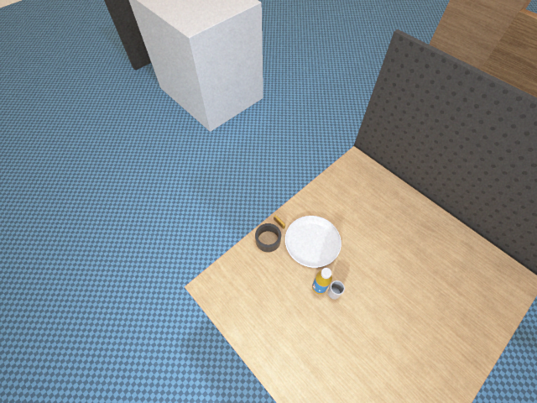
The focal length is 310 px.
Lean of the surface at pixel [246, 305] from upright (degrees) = 90
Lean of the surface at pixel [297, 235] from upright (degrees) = 89
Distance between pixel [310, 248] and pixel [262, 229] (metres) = 0.193
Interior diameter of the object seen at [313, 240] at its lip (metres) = 0.204
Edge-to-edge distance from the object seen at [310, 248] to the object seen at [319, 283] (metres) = 0.040
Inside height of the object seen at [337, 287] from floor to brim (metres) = 0.061
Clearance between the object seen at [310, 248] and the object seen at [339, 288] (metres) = 0.073
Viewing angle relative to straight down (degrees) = 31
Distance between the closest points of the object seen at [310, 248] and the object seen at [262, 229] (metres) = 0.016
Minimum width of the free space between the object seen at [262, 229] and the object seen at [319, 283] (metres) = 0.178
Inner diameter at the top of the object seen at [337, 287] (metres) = 0.041
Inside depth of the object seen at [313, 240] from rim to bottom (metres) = 0.014
